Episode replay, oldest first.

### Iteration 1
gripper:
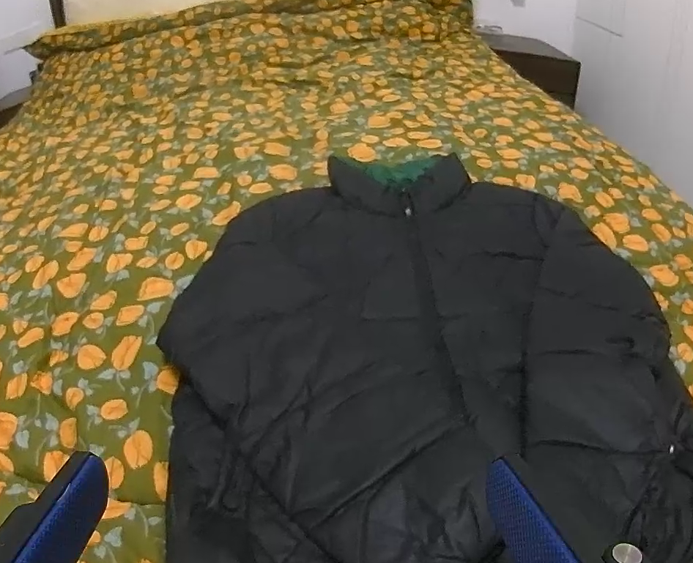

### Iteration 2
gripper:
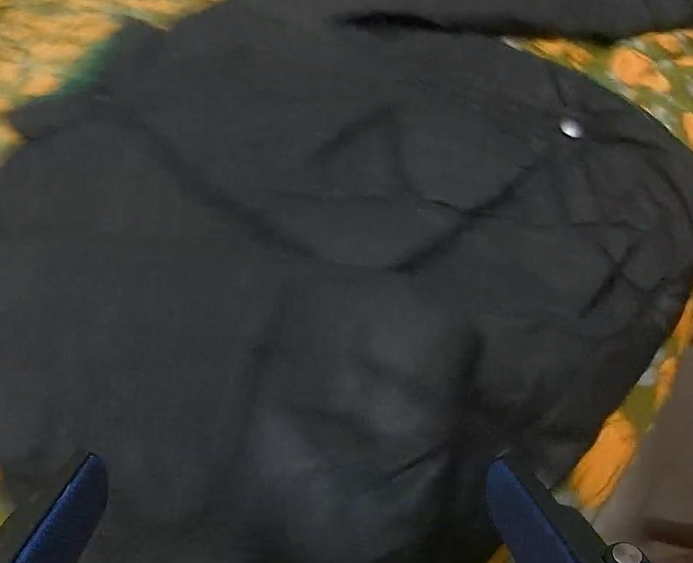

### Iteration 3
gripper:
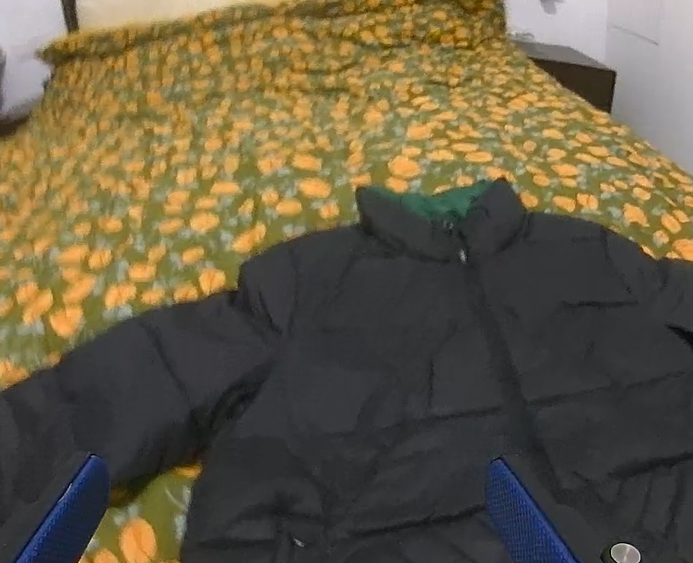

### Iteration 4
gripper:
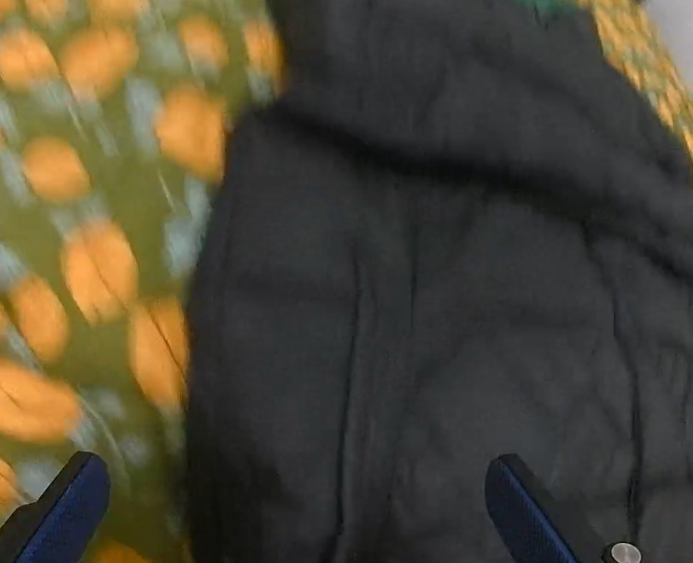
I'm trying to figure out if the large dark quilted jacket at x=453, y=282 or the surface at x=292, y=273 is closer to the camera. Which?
surface at x=292, y=273
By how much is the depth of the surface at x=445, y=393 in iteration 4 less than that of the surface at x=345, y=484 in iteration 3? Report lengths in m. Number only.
0.105
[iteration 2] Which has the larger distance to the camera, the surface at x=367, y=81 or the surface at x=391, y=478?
surface at x=367, y=81
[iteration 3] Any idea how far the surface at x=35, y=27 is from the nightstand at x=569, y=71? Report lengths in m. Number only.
2.227
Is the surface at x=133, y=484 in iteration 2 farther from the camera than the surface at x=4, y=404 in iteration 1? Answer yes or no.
No.
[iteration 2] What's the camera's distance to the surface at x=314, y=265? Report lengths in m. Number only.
0.214
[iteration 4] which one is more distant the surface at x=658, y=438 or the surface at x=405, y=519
surface at x=658, y=438
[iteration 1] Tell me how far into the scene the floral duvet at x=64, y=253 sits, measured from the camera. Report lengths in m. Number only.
0.597
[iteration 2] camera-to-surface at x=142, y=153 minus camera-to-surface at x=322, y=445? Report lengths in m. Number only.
0.164
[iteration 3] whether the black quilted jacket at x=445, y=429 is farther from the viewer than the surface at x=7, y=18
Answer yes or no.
No.
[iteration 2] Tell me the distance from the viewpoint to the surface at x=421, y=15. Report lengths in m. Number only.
0.367
